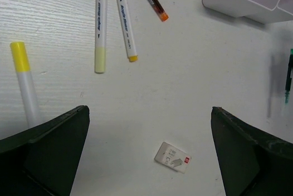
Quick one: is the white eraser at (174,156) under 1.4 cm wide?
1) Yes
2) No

2

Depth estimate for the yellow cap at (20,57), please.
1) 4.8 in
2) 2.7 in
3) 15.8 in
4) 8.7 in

4

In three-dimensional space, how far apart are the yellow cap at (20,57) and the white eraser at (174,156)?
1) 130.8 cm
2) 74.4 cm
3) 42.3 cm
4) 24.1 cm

4

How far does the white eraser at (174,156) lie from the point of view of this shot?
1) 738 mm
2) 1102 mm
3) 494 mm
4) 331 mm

4

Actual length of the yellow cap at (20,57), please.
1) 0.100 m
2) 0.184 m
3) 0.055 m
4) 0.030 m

4

